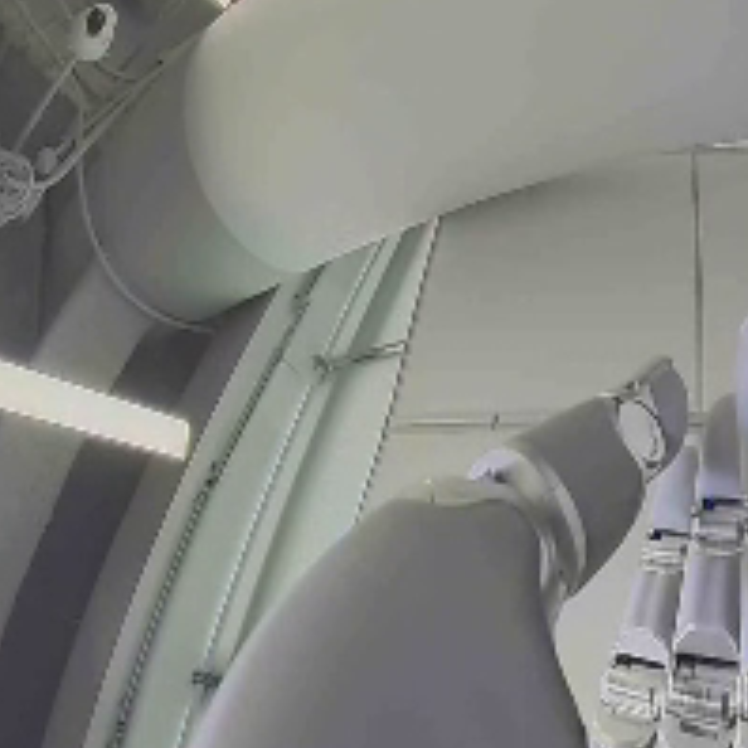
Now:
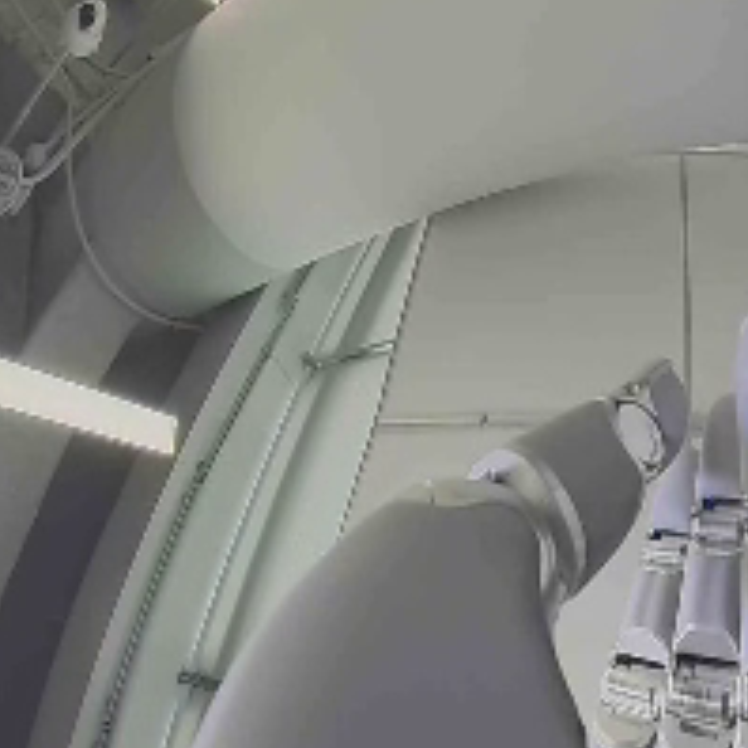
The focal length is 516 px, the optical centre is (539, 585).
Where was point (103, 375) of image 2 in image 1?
[115, 380]
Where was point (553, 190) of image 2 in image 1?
[564, 189]
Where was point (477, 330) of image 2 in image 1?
[489, 330]
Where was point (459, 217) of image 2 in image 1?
[469, 217]
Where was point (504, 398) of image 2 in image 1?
[515, 398]
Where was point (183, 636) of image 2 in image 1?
[197, 635]
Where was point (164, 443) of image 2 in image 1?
[175, 447]
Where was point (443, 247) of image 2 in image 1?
[455, 247]
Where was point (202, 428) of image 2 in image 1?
[213, 431]
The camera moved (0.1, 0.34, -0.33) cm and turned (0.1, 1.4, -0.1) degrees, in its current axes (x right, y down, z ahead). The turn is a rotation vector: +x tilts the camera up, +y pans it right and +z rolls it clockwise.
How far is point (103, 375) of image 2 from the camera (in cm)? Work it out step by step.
Match in image 1: (115, 380)
Lens distortion: too large to triangulate
Depth by eye ≈ 134.5 cm
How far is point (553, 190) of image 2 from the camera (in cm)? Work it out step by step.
Match in image 1: (564, 189)
Lens distortion: too large to triangulate
Depth by eye ≈ 146.6 cm
